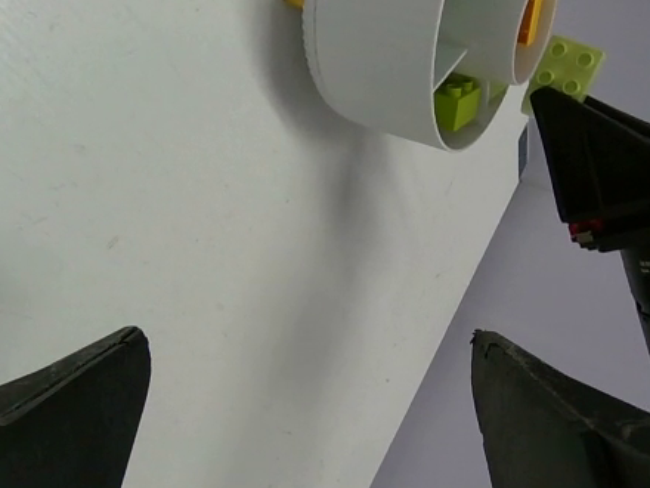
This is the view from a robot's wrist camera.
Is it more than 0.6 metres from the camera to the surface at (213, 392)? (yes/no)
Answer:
No.
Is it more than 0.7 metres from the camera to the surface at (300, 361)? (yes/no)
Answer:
No.
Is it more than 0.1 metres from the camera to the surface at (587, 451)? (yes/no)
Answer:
No.
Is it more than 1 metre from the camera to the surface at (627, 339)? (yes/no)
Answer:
No.
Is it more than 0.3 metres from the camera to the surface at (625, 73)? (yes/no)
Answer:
Yes.
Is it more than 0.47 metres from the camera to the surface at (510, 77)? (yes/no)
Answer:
No.
